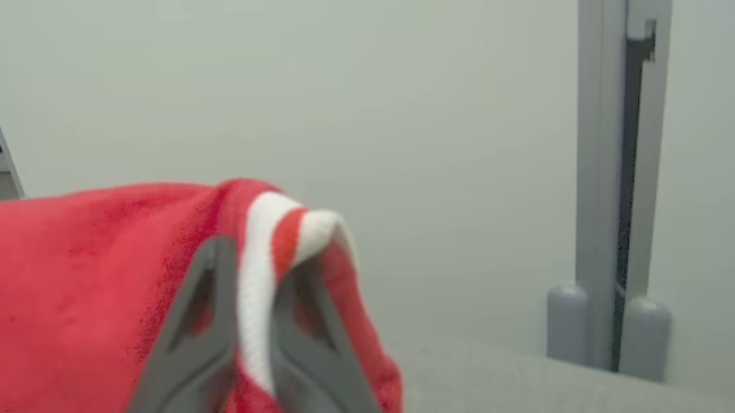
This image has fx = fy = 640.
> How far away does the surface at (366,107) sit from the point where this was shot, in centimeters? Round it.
69
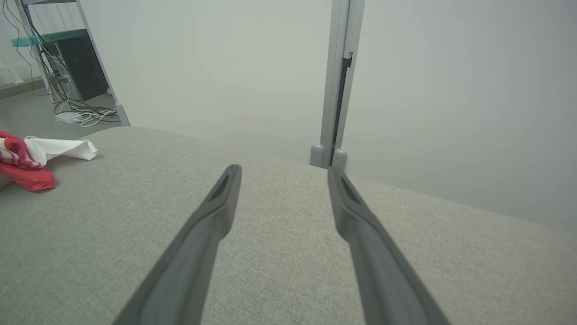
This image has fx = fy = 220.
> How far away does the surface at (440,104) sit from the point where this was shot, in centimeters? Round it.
47
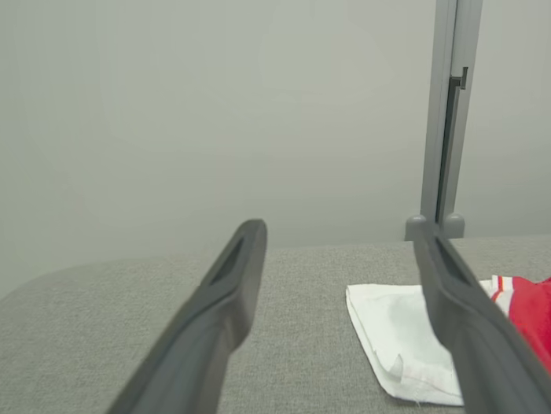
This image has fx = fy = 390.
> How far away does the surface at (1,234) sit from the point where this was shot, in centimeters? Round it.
81
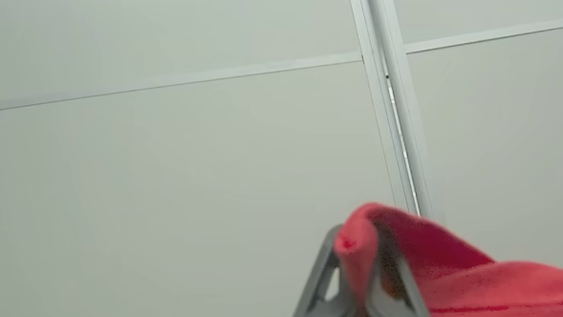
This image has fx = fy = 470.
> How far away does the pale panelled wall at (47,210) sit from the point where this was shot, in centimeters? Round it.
60
